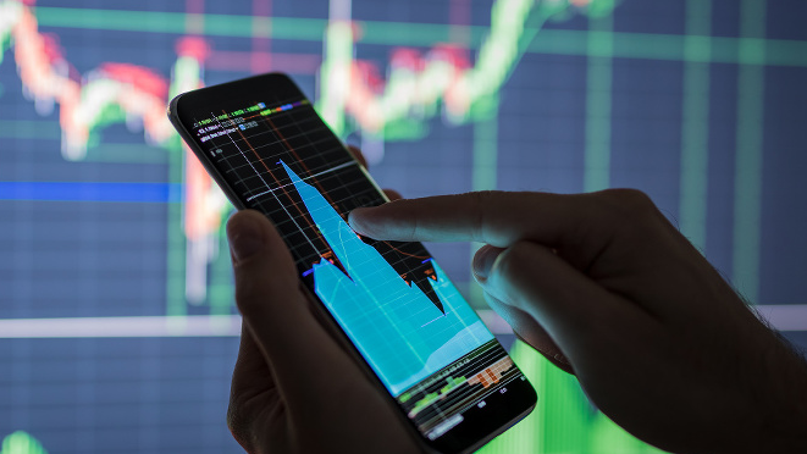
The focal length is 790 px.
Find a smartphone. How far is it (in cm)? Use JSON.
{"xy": [352, 265], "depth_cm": 25.2}
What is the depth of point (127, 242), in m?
0.358
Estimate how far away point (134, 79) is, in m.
0.358
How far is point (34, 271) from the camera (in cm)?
35.2
